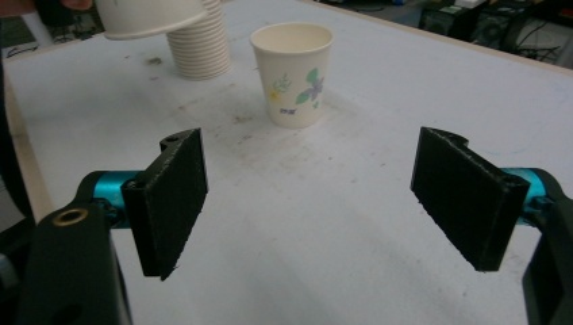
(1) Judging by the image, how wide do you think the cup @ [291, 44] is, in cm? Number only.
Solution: 5.8
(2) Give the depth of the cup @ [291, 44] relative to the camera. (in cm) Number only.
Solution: 28.6
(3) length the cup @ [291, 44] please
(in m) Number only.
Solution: 0.097
